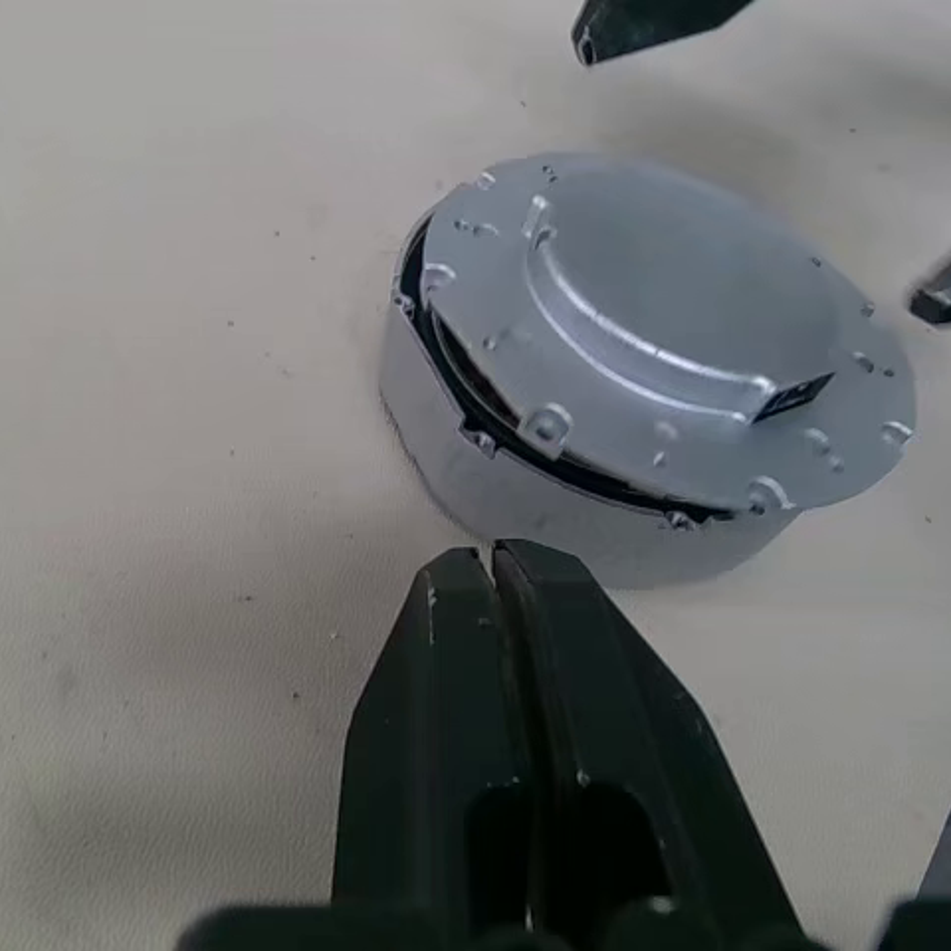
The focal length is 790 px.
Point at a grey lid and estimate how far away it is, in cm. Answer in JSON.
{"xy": [668, 327], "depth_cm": 12.1}
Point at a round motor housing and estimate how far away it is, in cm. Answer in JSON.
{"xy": [450, 426], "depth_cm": 12.7}
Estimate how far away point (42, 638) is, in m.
0.122
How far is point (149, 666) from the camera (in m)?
0.123
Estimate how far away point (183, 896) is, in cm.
10.6
